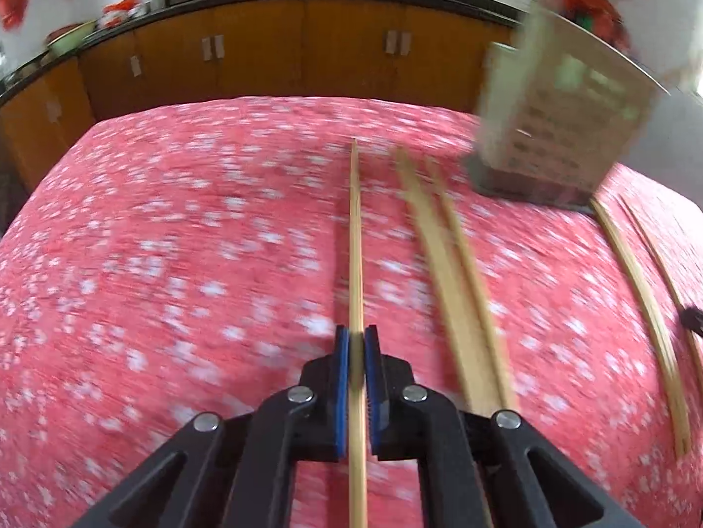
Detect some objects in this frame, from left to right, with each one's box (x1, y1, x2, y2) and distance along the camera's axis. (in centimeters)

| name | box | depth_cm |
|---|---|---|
| wooden cabinet | [135, 9, 220, 106] | 92.5 |
| wooden cabinet | [392, 6, 511, 111] | 106.0 |
| beige box | [475, 4, 666, 202] | 14.5 |

